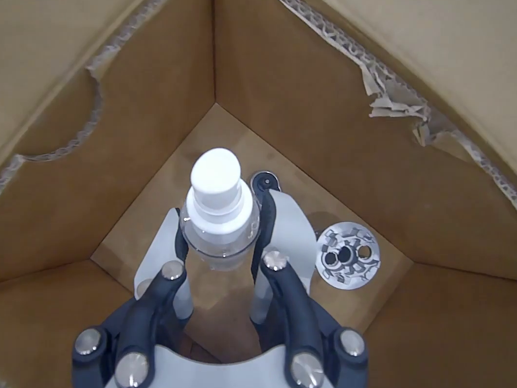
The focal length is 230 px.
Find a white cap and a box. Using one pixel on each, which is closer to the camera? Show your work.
White cap: at (219, 200), depth ≈ 7.7 cm
Box: at (221, 57), depth ≈ 17.1 cm
Depths: 7.7 < 17.1
Closer: white cap
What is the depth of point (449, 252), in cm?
18.7
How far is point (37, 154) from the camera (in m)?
0.10
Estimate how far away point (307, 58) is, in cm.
12.0
